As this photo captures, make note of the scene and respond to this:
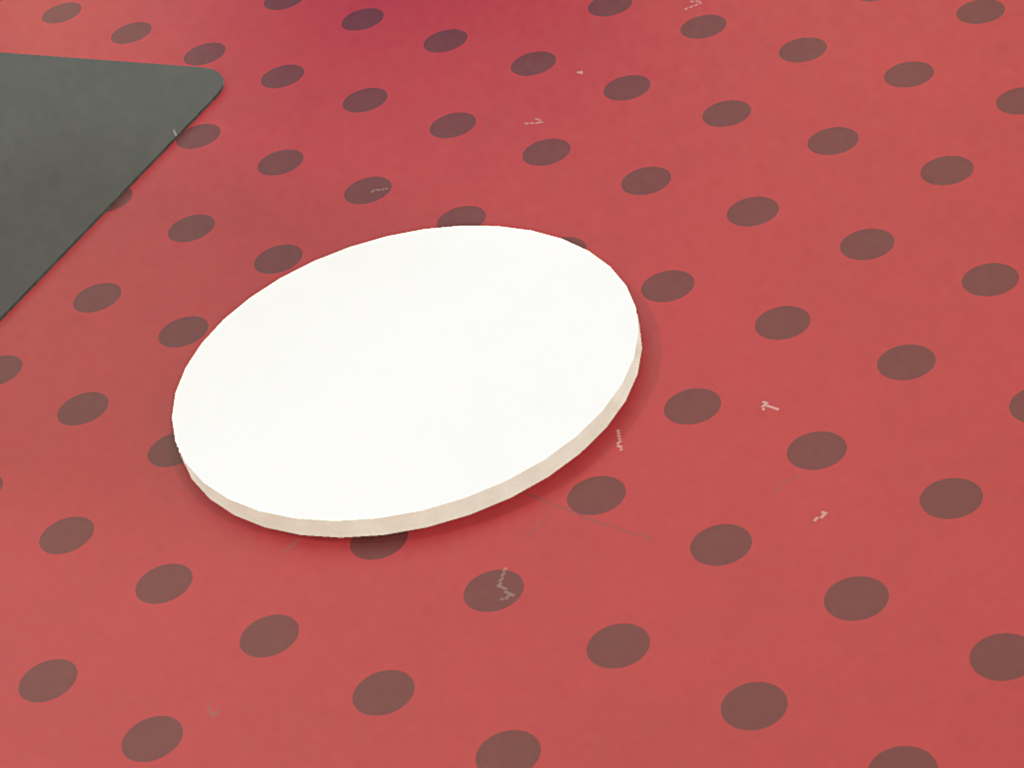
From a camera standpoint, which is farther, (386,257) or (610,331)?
(386,257)

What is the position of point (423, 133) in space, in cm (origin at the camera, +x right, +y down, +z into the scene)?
(-2.0, -5.6, 55.0)

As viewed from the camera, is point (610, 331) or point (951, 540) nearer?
point (951, 540)

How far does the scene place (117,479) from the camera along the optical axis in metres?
0.47

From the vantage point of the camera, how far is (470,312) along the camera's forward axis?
48.3cm

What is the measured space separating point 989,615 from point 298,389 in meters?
0.15

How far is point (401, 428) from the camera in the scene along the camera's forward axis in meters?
0.46

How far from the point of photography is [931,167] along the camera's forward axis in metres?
0.50

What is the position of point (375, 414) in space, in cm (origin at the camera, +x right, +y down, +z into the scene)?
(-2.6, 0.6, 46.3)

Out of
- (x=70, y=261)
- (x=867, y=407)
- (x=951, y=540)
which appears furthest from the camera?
(x=70, y=261)

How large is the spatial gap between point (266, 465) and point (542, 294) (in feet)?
0.22

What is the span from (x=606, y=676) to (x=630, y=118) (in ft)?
0.56

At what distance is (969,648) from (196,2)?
0.31 metres

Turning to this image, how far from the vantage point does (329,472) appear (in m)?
0.45

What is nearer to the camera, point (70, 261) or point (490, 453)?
point (490, 453)

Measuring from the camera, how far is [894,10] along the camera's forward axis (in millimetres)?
550

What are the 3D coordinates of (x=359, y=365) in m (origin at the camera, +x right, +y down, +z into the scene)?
(-0.029, -0.004, 0.477)

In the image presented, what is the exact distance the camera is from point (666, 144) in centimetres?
52.5

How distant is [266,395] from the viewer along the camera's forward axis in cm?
47.5

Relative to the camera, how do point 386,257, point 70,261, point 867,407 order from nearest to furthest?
point 867,407
point 386,257
point 70,261

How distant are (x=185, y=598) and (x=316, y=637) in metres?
0.03

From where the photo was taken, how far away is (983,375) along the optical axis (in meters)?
0.44
